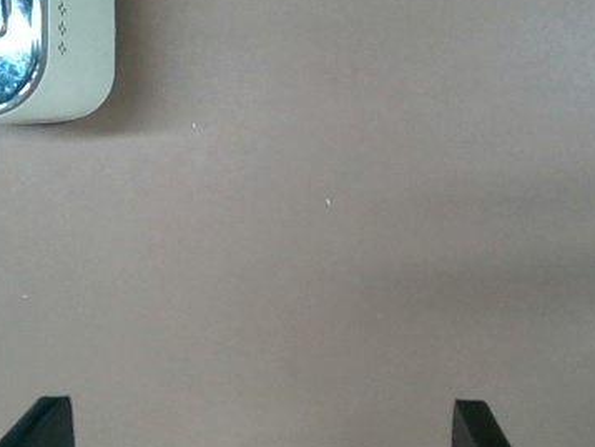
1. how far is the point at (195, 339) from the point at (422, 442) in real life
239 mm
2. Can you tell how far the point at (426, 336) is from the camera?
608 mm
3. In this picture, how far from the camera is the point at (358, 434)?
624 mm
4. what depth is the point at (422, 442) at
624 mm
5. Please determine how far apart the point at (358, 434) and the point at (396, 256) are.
176 mm
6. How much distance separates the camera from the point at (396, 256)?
597 mm
